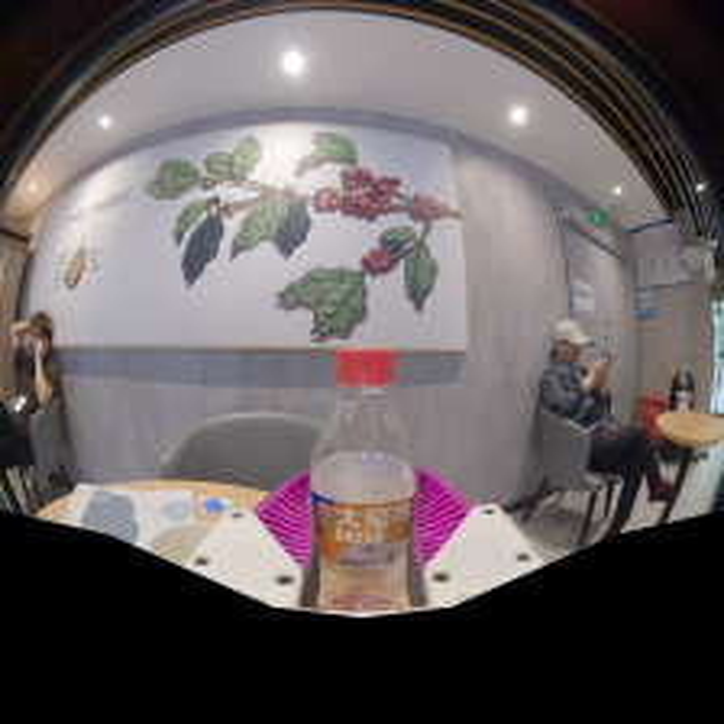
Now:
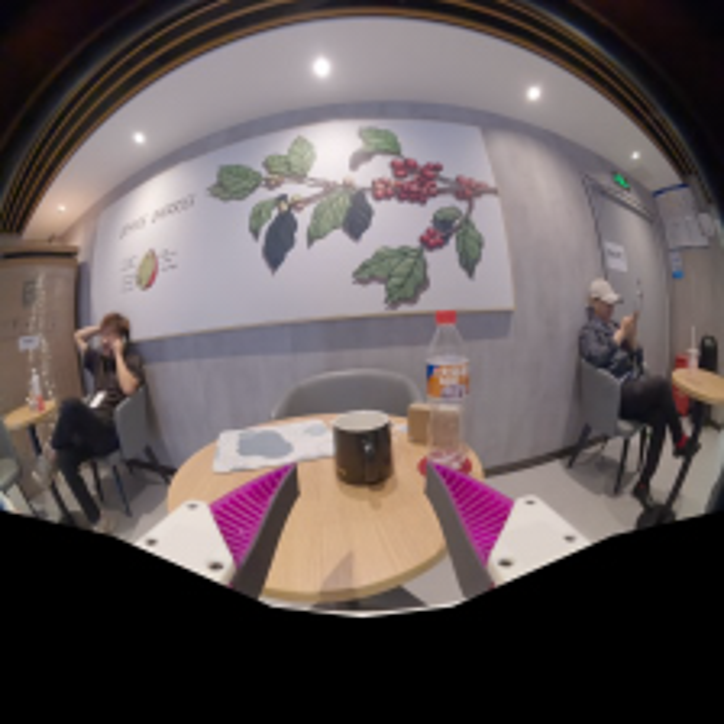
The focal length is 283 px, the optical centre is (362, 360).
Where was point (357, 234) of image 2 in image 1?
[288, 249]
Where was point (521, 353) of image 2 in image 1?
[472, 402]
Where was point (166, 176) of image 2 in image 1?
[116, 166]
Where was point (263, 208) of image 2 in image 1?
[192, 210]
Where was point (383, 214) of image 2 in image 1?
[322, 229]
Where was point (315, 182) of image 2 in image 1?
[253, 186]
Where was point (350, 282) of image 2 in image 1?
[273, 306]
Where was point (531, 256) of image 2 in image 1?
[491, 291]
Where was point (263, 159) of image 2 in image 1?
[205, 157]
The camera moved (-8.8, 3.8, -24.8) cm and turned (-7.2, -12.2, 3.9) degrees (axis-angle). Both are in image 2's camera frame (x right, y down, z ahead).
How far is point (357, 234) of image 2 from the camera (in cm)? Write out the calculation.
Same point in image 1: (288, 249)
Lens distortion: too large to triangulate
Depth ≈ 134.1 cm
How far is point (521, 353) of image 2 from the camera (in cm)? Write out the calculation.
Same point in image 1: (472, 402)
Lens distortion: too large to triangulate
Depth ≈ 148.1 cm
